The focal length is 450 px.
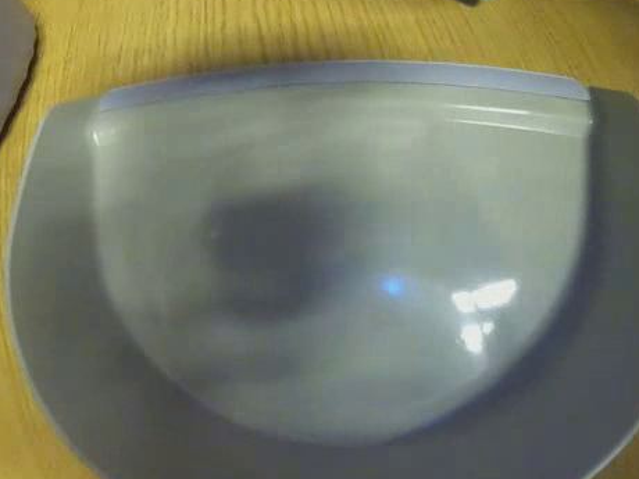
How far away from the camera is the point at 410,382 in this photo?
0.428 feet

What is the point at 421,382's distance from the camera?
130 millimetres

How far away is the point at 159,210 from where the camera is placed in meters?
0.14

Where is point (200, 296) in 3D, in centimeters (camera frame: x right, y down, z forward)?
(-3.8, 2.0, 13.9)

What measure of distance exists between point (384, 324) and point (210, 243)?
0.06 metres

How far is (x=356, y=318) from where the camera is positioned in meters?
0.14

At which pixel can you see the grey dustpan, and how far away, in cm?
(345,282), 13.8 cm

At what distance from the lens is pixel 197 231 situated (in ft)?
0.47

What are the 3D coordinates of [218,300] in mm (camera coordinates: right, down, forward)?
(-32, 21, 138)

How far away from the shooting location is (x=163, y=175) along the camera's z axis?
0.14m

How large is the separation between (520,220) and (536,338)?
4.5cm

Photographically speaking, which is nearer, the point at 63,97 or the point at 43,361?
the point at 43,361

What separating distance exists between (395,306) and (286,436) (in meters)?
0.06

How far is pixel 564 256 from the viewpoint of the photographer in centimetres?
13.5

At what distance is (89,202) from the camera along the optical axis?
0.458ft

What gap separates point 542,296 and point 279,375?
9.2 centimetres
